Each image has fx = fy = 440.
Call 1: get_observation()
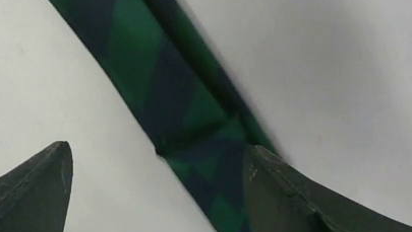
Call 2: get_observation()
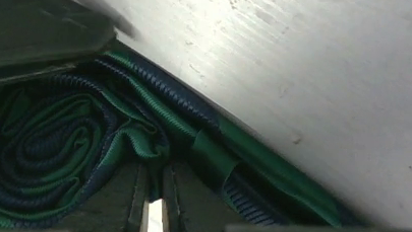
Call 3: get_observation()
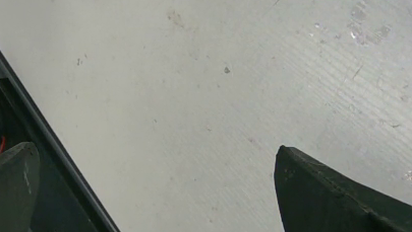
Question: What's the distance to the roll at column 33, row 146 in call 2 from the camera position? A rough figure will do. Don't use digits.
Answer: fourteen centimetres

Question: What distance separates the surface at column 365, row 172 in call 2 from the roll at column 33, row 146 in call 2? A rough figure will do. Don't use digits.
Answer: ten centimetres

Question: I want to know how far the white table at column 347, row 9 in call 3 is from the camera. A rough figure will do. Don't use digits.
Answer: twenty-six centimetres

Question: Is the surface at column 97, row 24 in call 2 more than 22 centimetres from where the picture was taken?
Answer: no

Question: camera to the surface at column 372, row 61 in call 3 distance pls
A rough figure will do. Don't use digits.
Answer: twenty-five centimetres

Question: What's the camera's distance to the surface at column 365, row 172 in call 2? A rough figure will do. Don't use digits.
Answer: ten centimetres

